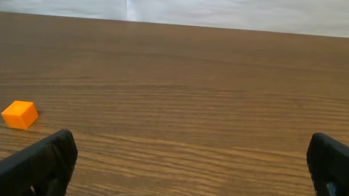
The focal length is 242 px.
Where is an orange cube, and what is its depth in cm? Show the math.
Position in the image: (20, 113)
Edge pixels: (20, 101), (20, 128)
Apparent size = 128 - 101 = 27 px
True size ~ 3.7 cm
Depth = focal length * true size / apparent size = 242 * 3.7 / 27 = 33.2 cm
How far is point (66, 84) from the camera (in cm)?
40.6
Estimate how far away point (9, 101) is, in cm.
36.7
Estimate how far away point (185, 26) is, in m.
0.632
